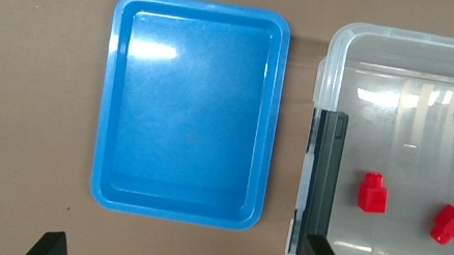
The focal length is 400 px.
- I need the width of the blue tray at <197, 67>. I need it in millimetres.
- 265 millimetres
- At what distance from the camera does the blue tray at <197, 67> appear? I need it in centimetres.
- 62.4 centimetres
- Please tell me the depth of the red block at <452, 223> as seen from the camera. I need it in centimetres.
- 59.7 centimetres
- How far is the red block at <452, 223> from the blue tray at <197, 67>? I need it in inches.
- 17.7 inches
